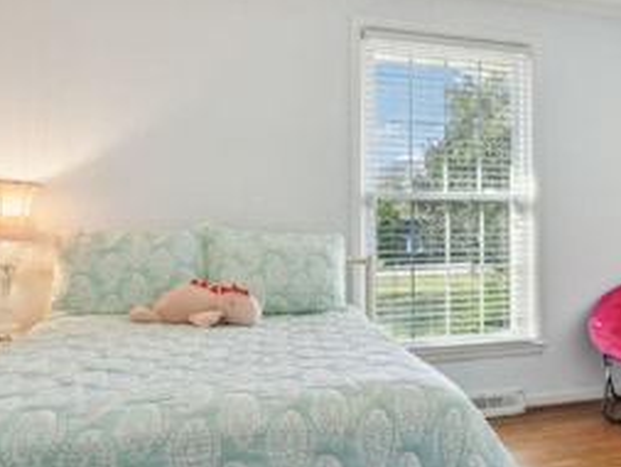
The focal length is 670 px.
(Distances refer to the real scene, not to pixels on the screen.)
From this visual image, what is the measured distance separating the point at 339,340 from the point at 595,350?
2.40 meters

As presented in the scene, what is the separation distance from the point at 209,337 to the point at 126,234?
41.5 inches

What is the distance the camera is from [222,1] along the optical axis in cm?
372

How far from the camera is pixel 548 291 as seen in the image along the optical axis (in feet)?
12.9

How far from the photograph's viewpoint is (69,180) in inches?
143

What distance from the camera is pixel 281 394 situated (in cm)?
158

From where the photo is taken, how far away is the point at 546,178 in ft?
12.9

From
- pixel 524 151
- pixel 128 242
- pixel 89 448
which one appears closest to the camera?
pixel 89 448

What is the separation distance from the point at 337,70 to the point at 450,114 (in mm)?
698

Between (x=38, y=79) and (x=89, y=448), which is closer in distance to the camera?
(x=89, y=448)

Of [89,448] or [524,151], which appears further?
[524,151]

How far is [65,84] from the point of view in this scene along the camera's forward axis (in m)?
3.64

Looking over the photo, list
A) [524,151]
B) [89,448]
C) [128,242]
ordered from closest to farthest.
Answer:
[89,448] < [128,242] < [524,151]

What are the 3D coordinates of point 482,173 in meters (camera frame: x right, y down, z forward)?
(1.05, -0.37, 3.91)

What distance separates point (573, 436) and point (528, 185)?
150 cm

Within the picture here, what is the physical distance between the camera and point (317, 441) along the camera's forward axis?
149cm

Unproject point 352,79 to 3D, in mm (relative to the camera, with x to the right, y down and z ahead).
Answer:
(265, -852, 3766)

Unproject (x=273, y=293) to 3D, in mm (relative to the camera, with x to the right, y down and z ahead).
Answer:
(-124, 268, 3135)

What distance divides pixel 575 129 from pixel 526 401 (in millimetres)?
1729

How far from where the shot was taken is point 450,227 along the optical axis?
391cm

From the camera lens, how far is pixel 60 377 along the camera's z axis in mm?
1897

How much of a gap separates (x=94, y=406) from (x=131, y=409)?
0.08 metres

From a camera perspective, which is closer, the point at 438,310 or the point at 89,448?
the point at 89,448
